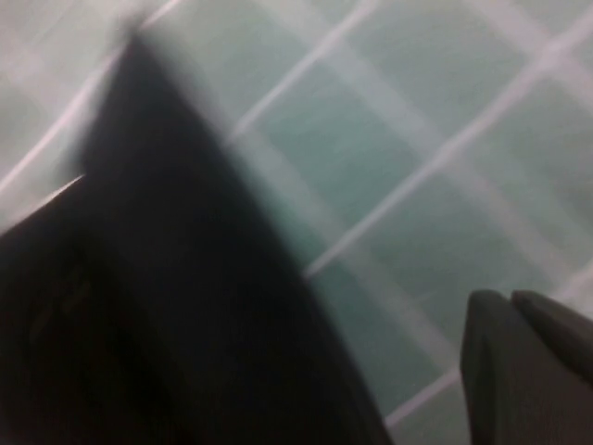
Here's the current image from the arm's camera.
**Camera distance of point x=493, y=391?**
Close to 97 mm.

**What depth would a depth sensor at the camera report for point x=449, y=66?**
Point x=449, y=66 sits about 177 mm away.

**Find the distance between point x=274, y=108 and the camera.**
About 192 mm.

